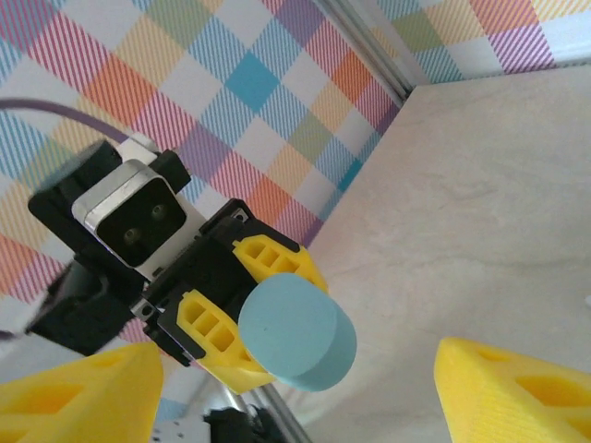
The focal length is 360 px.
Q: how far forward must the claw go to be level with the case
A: The case: 4.2 centimeters.
